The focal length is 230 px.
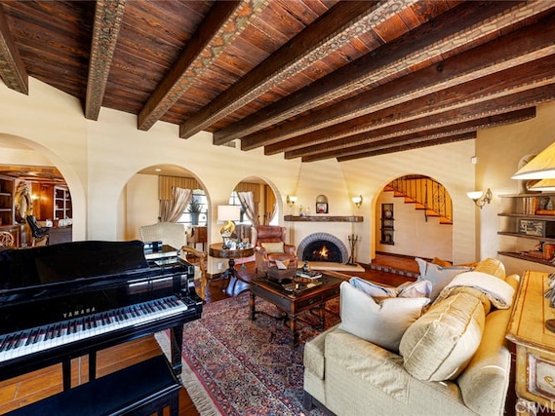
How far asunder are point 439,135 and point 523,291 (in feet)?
9.82

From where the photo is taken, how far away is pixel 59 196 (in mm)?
7543

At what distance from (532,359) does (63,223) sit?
976 cm

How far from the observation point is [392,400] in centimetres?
130

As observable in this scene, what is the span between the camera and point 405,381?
4.13 feet

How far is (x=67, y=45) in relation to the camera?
6.36ft

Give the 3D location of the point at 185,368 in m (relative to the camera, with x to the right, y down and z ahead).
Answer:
(-0.82, 1.44, 2.04)

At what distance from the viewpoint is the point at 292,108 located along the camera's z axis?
2.78 meters

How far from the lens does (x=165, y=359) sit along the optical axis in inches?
55.3

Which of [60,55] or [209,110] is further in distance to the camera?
[209,110]

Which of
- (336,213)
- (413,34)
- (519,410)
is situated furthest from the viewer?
(336,213)

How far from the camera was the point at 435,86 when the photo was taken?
7.27ft

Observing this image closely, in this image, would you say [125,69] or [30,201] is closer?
[125,69]

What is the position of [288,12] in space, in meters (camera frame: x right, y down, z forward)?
(0.07, -1.35, 1.60)

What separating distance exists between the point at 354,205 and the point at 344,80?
13.9ft

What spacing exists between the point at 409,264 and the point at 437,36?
555cm

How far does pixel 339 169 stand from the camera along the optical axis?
611 cm

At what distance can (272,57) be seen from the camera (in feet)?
6.68

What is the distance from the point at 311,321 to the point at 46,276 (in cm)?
263

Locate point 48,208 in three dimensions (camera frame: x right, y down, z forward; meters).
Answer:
(-7.45, 0.00, 7.25)

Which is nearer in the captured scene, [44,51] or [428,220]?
[44,51]

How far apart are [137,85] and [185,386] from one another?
3.09m

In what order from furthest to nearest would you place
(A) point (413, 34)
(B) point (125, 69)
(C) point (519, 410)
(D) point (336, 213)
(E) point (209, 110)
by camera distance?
1. (D) point (336, 213)
2. (E) point (209, 110)
3. (B) point (125, 69)
4. (A) point (413, 34)
5. (C) point (519, 410)
